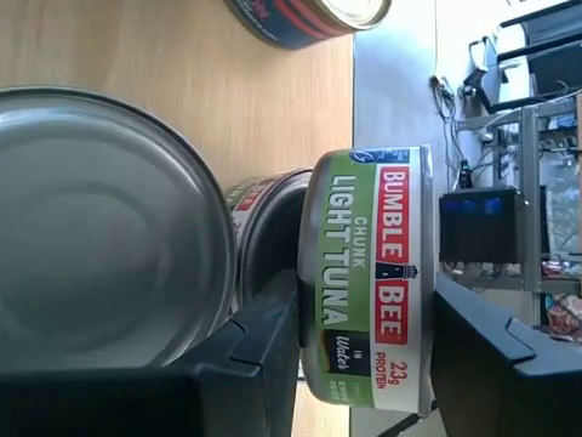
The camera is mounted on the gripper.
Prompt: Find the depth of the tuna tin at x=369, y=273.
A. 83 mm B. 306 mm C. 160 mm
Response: A

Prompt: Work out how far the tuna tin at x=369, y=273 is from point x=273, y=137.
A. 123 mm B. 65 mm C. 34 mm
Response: A

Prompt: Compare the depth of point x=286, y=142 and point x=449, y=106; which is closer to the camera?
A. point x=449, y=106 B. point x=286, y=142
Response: B

